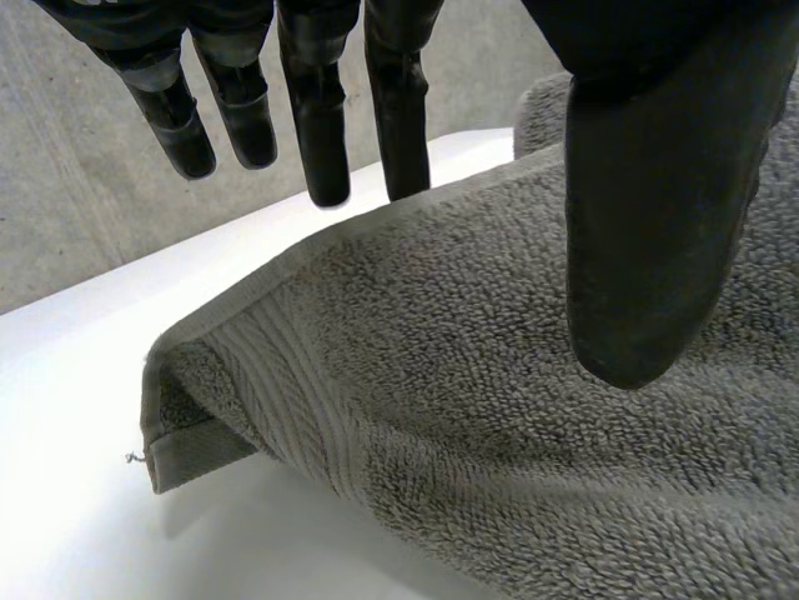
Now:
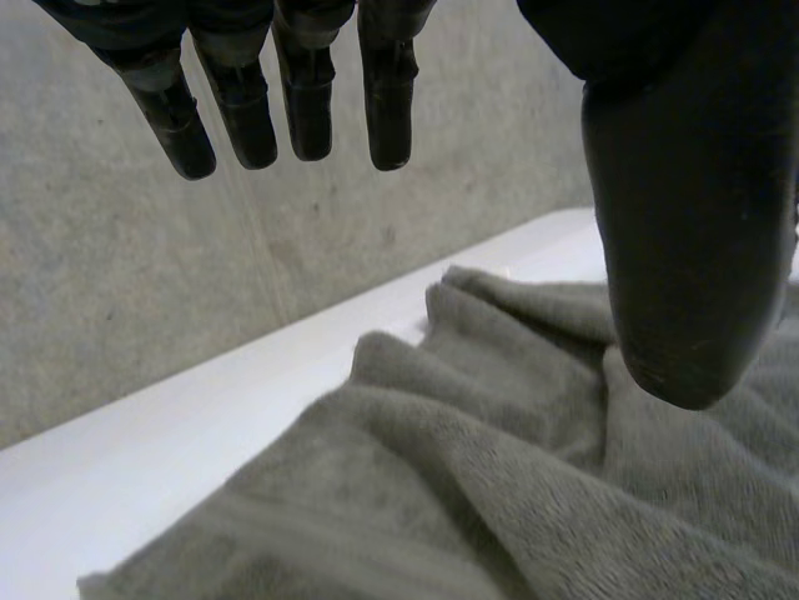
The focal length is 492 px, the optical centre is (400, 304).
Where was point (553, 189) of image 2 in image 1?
[446, 108]
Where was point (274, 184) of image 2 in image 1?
[78, 79]
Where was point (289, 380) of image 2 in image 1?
[95, 332]
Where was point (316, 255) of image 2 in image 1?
[153, 176]
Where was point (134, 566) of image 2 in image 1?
out of view
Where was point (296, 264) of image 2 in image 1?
[125, 187]
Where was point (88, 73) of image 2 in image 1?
out of view
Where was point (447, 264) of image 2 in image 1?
hidden
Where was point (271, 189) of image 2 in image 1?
[75, 84]
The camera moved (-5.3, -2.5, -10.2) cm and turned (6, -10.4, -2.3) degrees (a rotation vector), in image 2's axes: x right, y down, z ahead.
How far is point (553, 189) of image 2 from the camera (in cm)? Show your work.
Match in image 1: (446, 108)
Lens distortion: small
With the camera's turn undone = (446, 108) rotated by (-6, 10.4, 2.3) degrees = (542, 164)
Shift in y = 164 - 189 = -25 px
Pixels from centre = 164 - 304 = -140 px
Depth = (focal length · move down - pixels from centre · move ahead) / shift = (492 · (-2.5) - (-140) · (-10.2)) / (-25) = (-1230 - 1428) / (-25) = -2658 / (-25) = 106.3 cm
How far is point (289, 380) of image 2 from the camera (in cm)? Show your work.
Match in image 1: (95, 332)
Lens distortion: small
With the camera's turn undone = (95, 332) rotated by (-6, 10.4, 2.3) degrees = (203, 370)
Shift in x = 203 - 289 = -86 px
Pixels from centre = 203 - 400 = -197 px
Depth = (focal length · move right - pixels from centre · move ahead) / shift = (492 · (-5.3) - (-197) · (-10.2)) / (-86) = (-2607.6 - 2009.4) / (-86) = -4617 / (-86) = 53.7 cm
